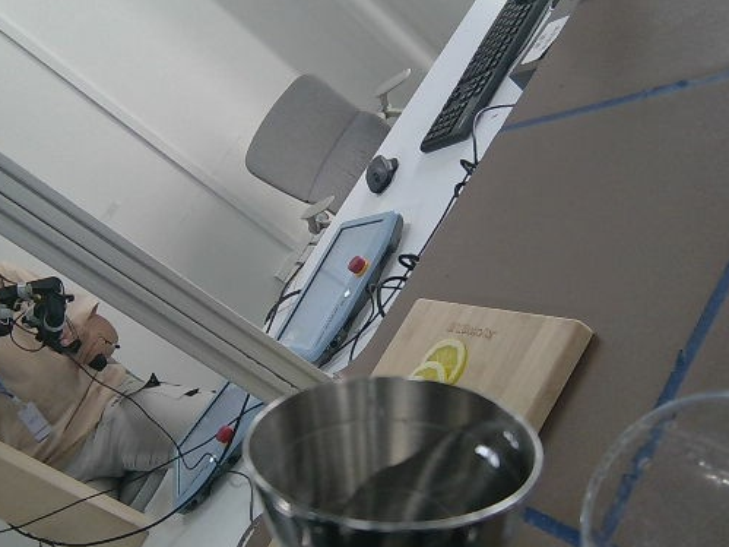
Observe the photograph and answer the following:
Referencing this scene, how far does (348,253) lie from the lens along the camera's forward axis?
1222 millimetres

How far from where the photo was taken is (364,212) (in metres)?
1.377

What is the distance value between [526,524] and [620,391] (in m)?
0.108

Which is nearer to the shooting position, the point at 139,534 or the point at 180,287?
the point at 180,287

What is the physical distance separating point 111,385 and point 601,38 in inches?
54.71

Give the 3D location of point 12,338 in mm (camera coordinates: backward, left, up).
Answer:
(-1617, 860, -159)

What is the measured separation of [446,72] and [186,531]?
1.070 meters

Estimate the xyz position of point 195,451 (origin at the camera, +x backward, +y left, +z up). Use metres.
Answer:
(-1.227, 0.311, -0.327)

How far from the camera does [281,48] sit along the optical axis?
9.163 feet

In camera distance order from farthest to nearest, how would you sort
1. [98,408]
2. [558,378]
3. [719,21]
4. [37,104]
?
[37,104] → [98,408] → [719,21] → [558,378]

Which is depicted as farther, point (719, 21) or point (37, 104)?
point (37, 104)

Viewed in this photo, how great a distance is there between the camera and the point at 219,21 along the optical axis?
2.684 metres

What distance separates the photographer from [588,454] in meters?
0.449

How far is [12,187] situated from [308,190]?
1.732 meters

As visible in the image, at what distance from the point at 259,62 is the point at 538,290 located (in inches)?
94.31

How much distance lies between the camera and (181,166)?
2603mm

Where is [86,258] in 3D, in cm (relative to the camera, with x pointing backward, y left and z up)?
(-62.7, 26.0, 1.4)

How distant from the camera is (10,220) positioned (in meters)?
0.601

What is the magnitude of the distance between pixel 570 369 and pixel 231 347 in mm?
341

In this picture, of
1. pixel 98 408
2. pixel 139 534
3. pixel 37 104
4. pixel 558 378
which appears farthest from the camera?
pixel 37 104

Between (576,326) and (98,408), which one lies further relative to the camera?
(98,408)

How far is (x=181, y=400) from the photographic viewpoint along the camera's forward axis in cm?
154.6

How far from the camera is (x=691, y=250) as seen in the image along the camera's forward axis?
1.598ft
